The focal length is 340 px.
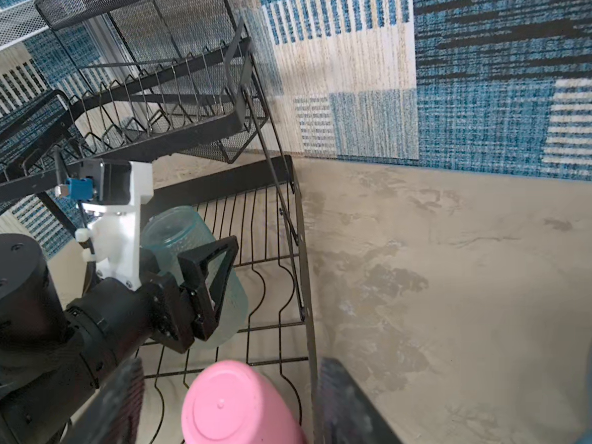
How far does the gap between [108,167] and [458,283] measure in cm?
36.4

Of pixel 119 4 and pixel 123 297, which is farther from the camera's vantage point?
pixel 119 4

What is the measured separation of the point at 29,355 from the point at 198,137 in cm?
17.5

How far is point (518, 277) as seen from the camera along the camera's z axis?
399 millimetres

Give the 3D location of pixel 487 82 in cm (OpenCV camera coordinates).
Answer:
(23.0, -16.4, 46.2)

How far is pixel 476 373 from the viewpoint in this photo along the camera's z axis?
1.134ft

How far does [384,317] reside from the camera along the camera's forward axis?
397mm

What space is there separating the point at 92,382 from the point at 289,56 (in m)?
0.497

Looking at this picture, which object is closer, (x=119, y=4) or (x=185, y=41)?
(x=119, y=4)

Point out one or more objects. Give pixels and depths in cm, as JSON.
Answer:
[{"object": "frosted teal cup", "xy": [171, 229], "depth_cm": 30.2}]

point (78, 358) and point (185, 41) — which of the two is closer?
point (78, 358)

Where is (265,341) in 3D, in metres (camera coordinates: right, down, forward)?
(-0.038, 0.125, 0.398)

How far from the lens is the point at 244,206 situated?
0.566 m

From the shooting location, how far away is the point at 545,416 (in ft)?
1.045

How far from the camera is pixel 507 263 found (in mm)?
411

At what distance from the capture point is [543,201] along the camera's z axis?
0.456 metres

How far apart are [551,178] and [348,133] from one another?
262 mm

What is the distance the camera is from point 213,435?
223 mm
